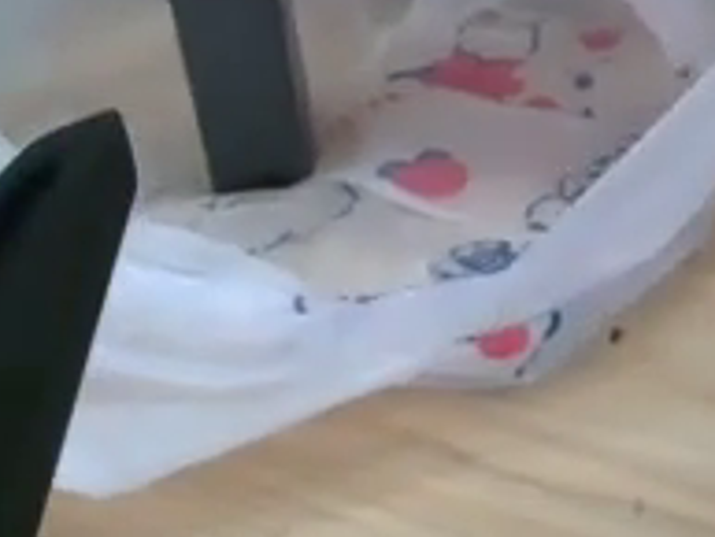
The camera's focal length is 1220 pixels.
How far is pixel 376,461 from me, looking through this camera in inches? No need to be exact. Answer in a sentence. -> The distance from the camera to pixel 376,461 is 12 inches.
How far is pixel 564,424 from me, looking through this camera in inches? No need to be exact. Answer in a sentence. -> The distance from the camera to pixel 564,424 is 12 inches.
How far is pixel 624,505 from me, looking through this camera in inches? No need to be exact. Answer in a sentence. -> The distance from the camera to pixel 624,505 is 11 inches.
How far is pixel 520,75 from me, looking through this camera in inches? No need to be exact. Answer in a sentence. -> The distance from the camera to pixel 520,75 is 19 inches.
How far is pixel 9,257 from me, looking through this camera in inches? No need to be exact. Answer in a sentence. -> The distance from the camera to pixel 9,257 is 4 inches.
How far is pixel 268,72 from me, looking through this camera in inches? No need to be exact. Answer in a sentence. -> The distance from the camera to pixel 268,72 is 16 inches.
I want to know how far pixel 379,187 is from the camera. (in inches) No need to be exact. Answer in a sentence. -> Pixel 379,187 is at a depth of 16 inches.
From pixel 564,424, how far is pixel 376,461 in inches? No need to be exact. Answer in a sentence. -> A straight line from pixel 564,424 to pixel 376,461 would be 2 inches long.
